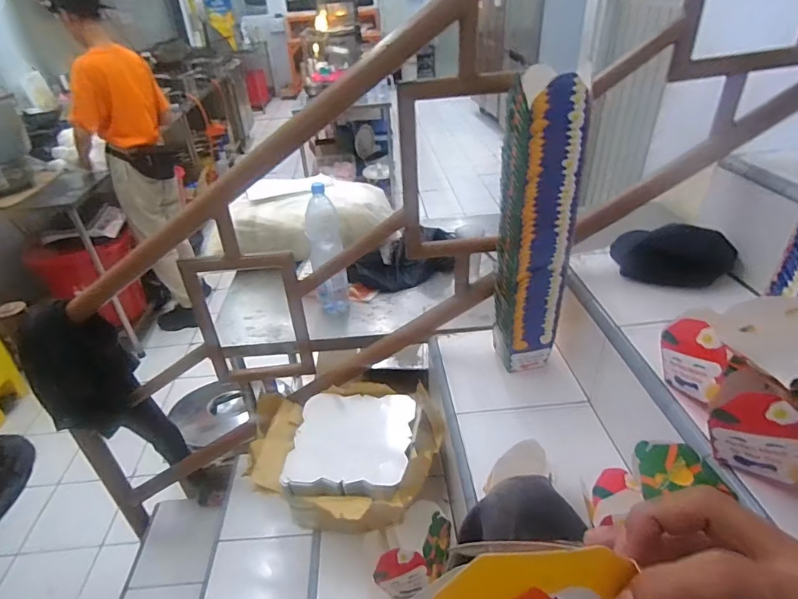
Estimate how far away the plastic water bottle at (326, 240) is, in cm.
123.1
